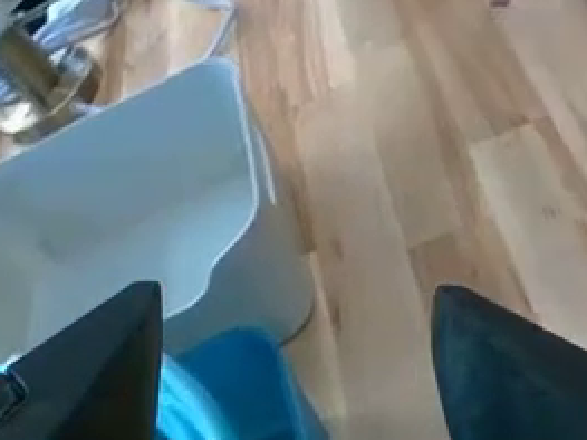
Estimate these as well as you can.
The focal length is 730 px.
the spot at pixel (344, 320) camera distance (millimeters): 349
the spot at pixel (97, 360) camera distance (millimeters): 77
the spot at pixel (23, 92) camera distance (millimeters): 572
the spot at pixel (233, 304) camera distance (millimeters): 324
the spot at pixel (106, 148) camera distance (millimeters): 408
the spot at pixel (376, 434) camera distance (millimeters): 309
